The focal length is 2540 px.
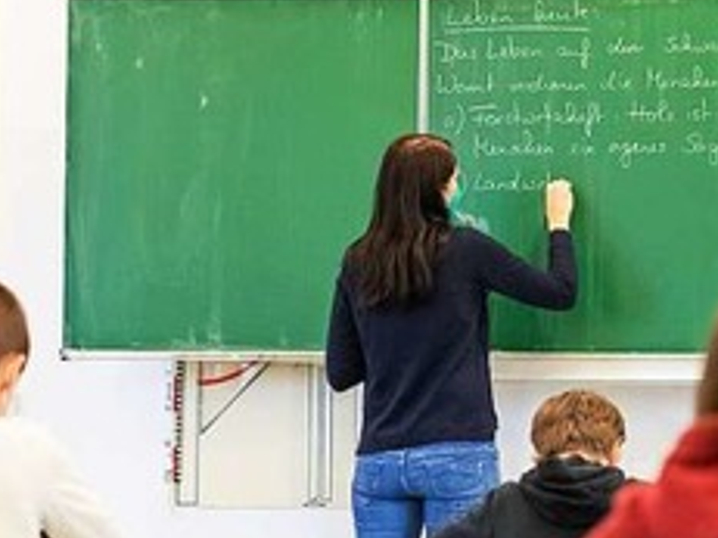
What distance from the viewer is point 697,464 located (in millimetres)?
2230

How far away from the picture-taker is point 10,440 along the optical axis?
152 inches

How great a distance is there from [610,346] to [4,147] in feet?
6.18

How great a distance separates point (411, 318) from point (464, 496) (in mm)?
450

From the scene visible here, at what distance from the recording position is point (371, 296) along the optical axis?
620 cm

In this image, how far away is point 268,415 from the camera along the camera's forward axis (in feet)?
22.8

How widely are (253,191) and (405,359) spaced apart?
2.70 ft

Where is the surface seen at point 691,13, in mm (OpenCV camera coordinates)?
(856, -656, 6542)

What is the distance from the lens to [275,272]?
265 inches

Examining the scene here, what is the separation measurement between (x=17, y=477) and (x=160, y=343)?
2.97 metres

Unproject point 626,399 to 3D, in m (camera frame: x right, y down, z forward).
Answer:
(0.71, 0.34, 6.70)

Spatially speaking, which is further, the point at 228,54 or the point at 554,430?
the point at 228,54

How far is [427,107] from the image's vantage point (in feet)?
22.0

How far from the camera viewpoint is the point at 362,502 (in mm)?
6258

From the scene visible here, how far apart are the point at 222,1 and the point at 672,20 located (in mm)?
1205

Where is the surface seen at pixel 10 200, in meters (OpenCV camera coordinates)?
(-0.99, -0.19, 7.24)

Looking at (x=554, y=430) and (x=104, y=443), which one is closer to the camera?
(x=554, y=430)

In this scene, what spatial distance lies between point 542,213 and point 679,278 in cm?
40

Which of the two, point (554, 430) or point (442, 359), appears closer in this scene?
point (554, 430)

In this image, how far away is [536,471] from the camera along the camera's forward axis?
4.77 meters

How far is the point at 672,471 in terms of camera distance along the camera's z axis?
2.25 meters
